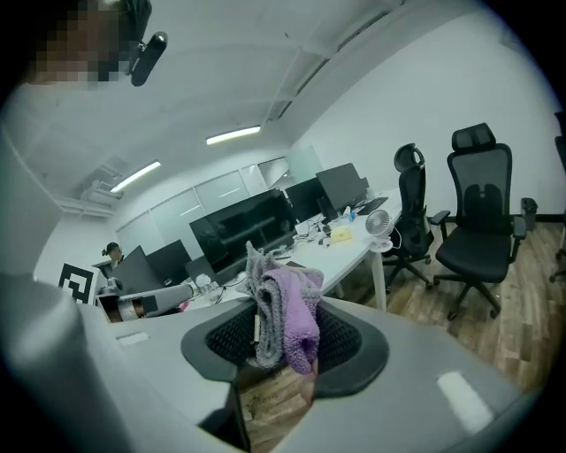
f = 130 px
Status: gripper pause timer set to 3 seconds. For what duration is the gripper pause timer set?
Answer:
The gripper pause timer is set to 3 seconds.
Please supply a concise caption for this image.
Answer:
Fisheye view of an office with cloths
Report the depth value at the cloth at pixel (285, 311).
Answer:
Around 8 cm.
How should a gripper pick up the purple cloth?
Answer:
Pinch a fold and lift gently
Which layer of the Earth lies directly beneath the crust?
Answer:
The mantle
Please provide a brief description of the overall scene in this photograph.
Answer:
The photograph shows a wide-angle view of an office with white walls, a wood-patterned floor and ceiling lights. A long white desk holds several dark monitors and assorted small items, with black office chairs beside it. In the foreground, two soft cloths rest over a dark mesh-like surface.
